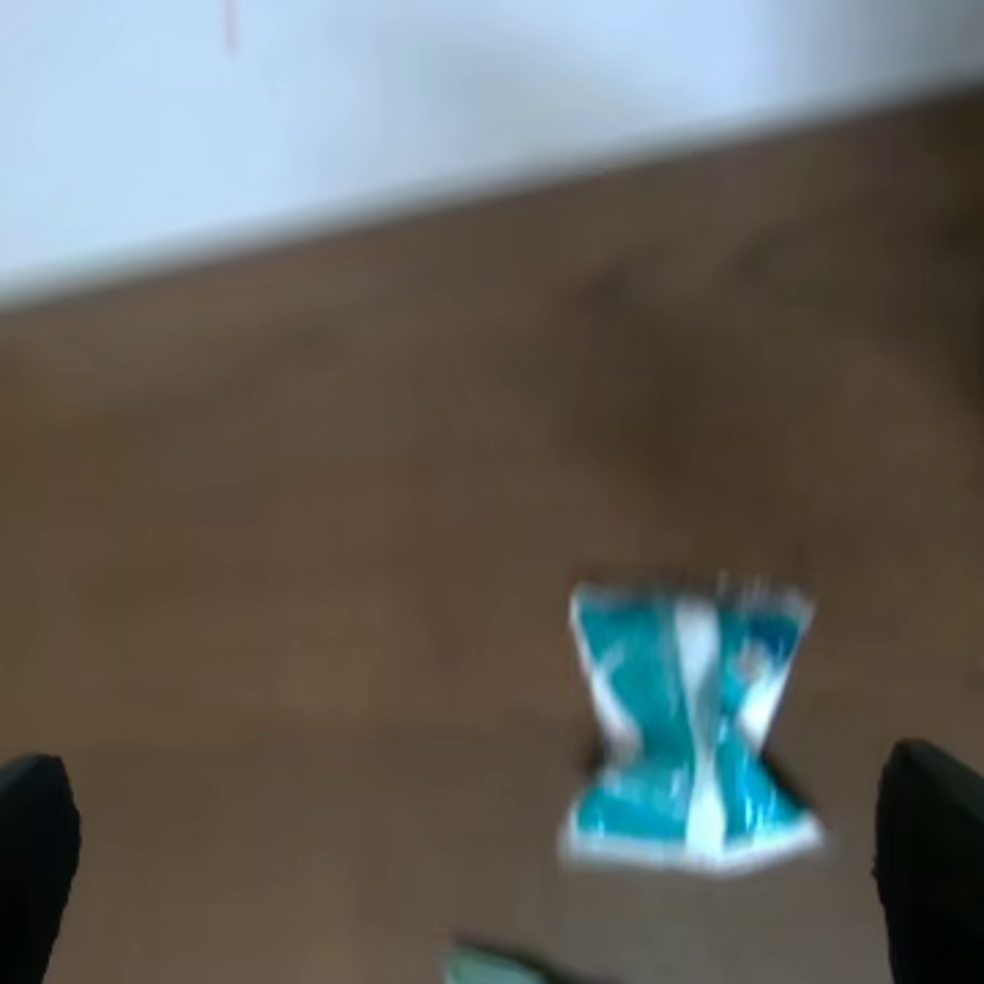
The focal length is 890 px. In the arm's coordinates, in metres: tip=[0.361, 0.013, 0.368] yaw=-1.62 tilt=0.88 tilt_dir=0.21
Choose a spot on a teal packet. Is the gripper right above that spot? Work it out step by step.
Teal packet: pixel (687, 651)
Spot straight below the gripper: (655, 846)
Error right in the image ≈ 0.021 m
Error up in the image ≈ 0.088 m
Image right, in the arm's axes = (cos(yaw), sin(yaw)) = (cos(-1.62), sin(-1.62)) = (-0.049, -0.999)
Image up, in the arm's axes = (-sin(yaw), cos(yaw)) = (0.999, -0.049)
Move = error right × image right + error up × image up = 0.021 × (-0.049, -0.999) + 0.088 × (0.999, -0.049) = (0.087, -0.025) m
Goal = tip + move = (0.361, 0.013) + (0.087, -0.025) = (0.448, -0.012) m
Distance to move = √(0.087² + (-0.025)²) = 0.091 m
Lined up (within 0.02 m)? 0.091 ≥ 0.02, so no
